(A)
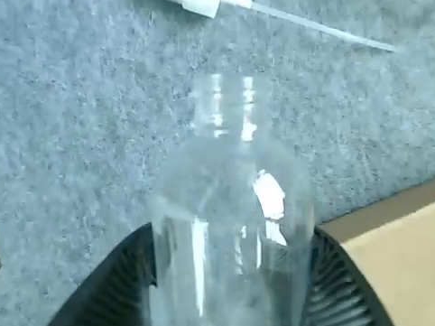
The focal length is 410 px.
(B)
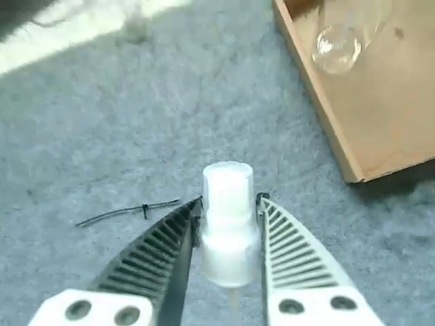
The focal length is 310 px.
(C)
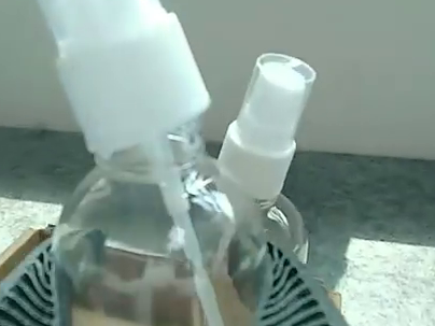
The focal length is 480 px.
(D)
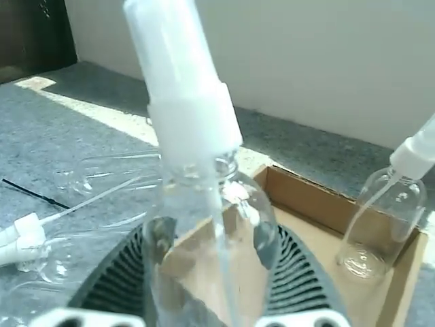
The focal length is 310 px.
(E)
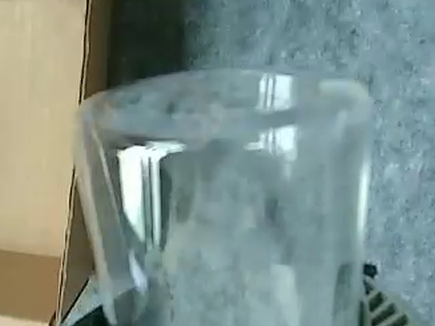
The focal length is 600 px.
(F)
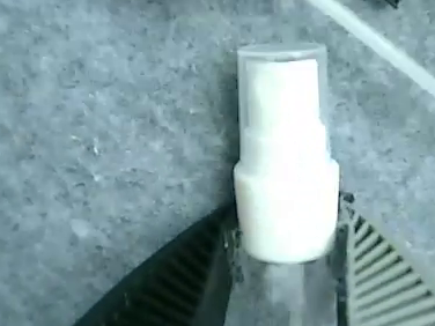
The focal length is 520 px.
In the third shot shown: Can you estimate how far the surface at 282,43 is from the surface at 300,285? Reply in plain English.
I'd say 28.4 cm.
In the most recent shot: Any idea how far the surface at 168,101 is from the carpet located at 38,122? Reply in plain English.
Somewhere around 2.9 cm.
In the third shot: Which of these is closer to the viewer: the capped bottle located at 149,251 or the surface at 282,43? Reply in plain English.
Should be the capped bottle located at 149,251.
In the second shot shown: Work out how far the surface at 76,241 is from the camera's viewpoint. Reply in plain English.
That's 29.9 cm.
